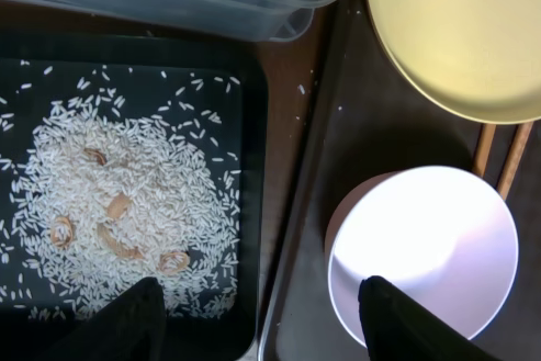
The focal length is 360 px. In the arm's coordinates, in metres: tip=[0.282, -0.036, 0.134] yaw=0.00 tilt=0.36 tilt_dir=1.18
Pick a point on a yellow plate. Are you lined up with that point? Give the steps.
Yellow plate: pixel (494, 35)
Where the gripper would land: (227, 194)
Gap right in the picture: about 0.179 m
Gap up in the picture: about 0.106 m
Picture right, in the arm's axes = (cos(yaw), sin(yaw)) = (cos(0.00), sin(0.00)) = (1.000, 0.000)
Picture up, in the arm's axes = (-sin(yaw), cos(yaw)) = (0.000, 1.000)
Move = gap right * picture right + gap up * picture up = 0.179 * (1.000, 0.000) + 0.106 * (0.000, 1.000) = (0.179, 0.106) m
New position = tip + move = (0.282, -0.036) + (0.179, 0.106) = (0.461, 0.070) m
Length of the move = sqrt(0.179^2 + 0.106^2) = 0.208 m
Lined up (within 0.02 m)? 0.208 >= 0.02, so no
